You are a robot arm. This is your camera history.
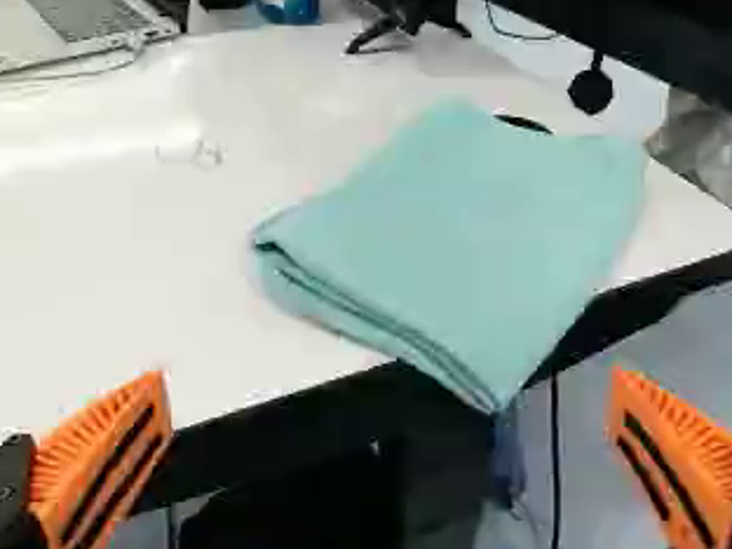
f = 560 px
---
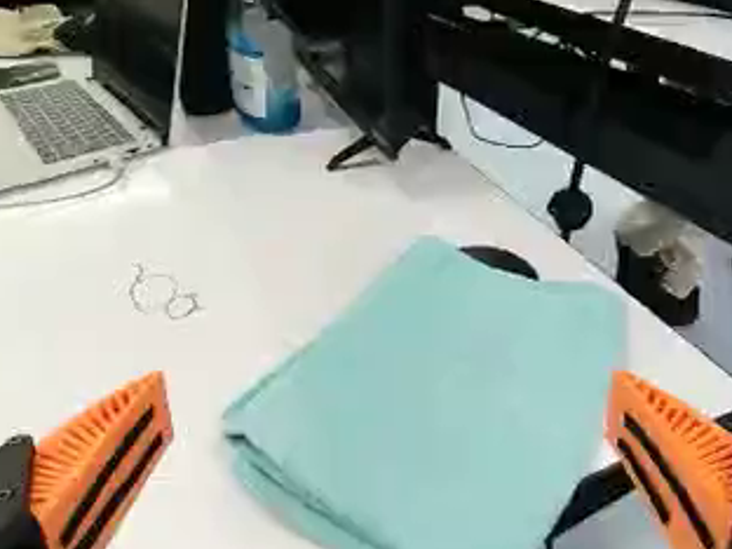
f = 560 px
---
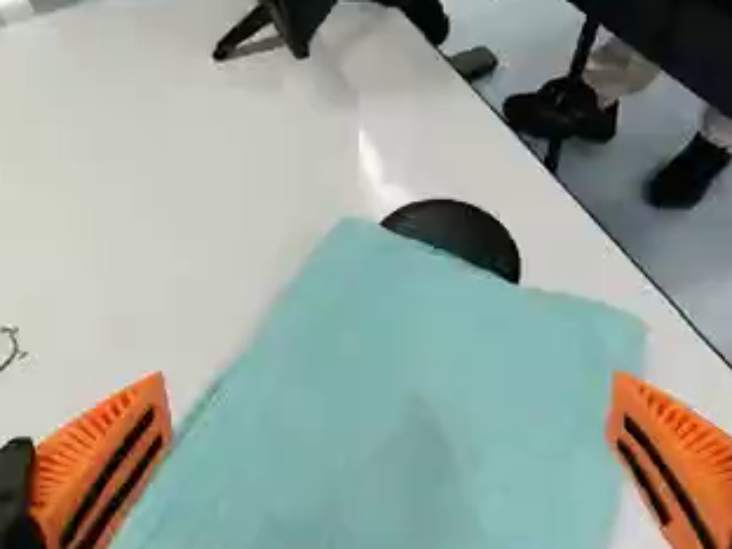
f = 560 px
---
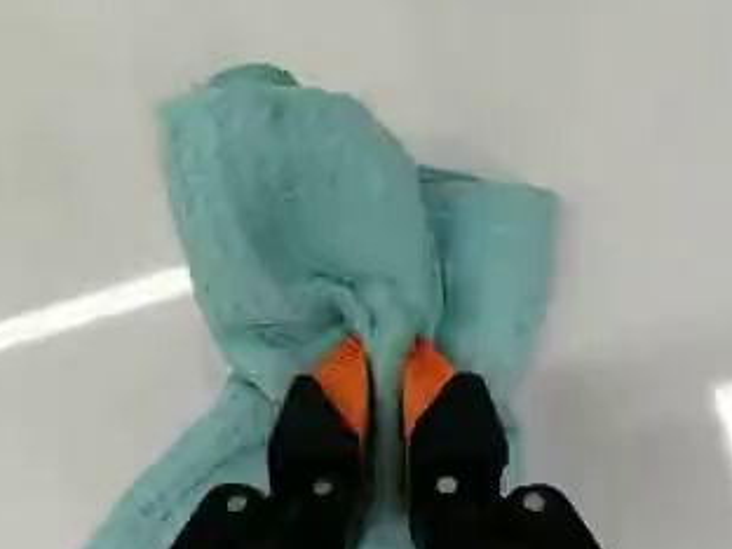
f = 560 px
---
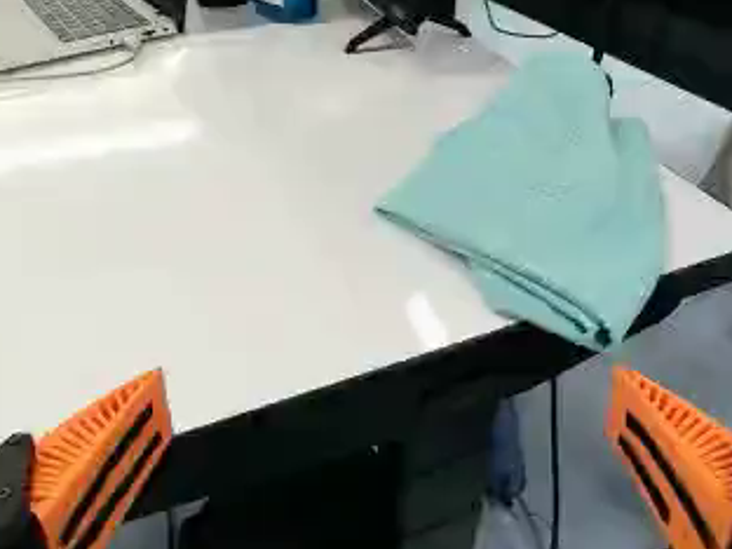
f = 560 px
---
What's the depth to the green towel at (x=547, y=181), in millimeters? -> 390 millimeters
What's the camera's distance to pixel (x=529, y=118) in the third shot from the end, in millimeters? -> 1389 millimeters
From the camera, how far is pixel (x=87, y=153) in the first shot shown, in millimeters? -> 458 millimeters
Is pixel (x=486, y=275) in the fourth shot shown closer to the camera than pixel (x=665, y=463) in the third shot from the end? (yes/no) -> No
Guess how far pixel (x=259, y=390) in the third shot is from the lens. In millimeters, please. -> 276 millimeters
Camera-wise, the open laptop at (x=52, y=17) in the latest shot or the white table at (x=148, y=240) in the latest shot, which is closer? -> The white table
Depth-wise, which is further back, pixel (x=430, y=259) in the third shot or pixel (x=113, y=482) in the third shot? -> Pixel (x=430, y=259) in the third shot
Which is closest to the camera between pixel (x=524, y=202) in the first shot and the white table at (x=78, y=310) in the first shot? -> The white table at (x=78, y=310) in the first shot
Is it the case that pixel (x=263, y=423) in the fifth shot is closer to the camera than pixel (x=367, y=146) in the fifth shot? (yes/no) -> Yes
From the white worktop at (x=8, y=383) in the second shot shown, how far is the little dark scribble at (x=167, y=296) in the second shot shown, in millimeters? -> 122 millimeters
